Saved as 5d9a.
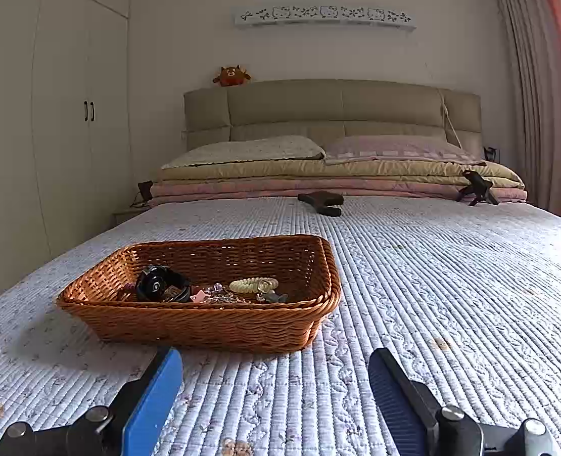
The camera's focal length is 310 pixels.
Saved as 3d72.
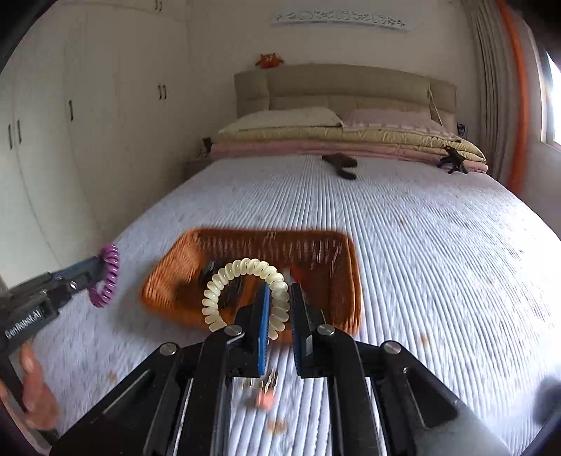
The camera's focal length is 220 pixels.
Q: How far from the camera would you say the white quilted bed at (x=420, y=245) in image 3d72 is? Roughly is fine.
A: 0.38 m
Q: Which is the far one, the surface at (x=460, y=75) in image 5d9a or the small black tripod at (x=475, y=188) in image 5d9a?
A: the surface at (x=460, y=75) in image 5d9a
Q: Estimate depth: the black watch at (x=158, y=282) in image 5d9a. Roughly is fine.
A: 0.33 m
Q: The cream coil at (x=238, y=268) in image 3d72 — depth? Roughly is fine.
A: 0.13 m
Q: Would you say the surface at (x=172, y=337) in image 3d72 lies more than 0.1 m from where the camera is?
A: yes
